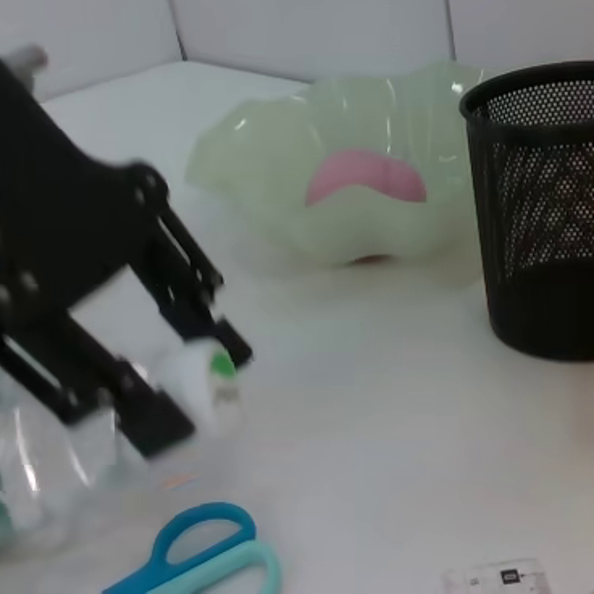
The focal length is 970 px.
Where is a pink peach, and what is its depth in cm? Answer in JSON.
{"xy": [362, 176], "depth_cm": 49.8}
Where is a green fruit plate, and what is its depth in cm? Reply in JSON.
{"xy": [260, 152], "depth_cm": 59.6}
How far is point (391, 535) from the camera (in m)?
0.325
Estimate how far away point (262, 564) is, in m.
0.321
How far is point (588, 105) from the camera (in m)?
0.427
